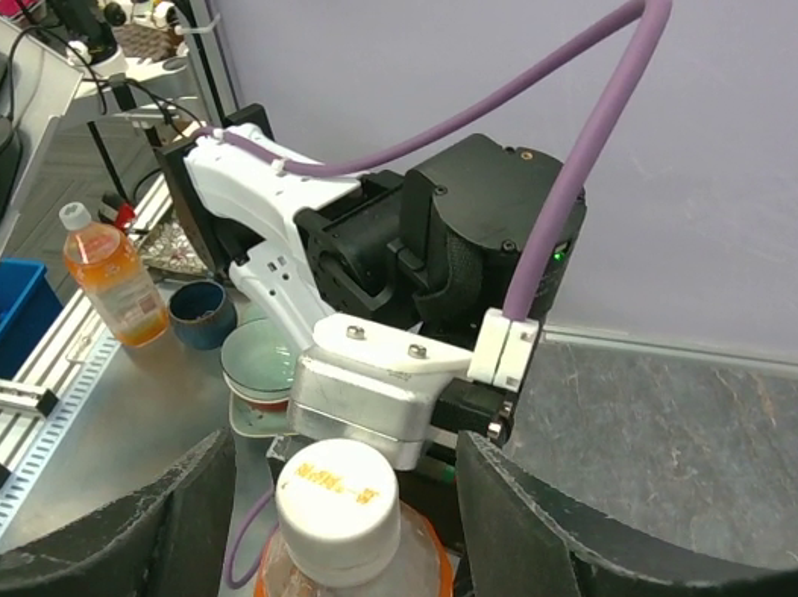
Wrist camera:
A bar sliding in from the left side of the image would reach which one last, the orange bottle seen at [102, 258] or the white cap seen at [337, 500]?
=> The white cap
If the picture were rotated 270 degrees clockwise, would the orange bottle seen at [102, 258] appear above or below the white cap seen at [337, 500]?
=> Below
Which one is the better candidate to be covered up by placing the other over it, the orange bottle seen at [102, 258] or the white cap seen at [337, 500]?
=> The white cap
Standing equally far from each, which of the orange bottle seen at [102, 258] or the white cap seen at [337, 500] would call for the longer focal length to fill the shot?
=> The white cap
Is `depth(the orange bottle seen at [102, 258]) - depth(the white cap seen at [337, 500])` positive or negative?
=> Positive
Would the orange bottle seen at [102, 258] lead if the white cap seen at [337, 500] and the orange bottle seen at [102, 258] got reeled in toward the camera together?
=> No
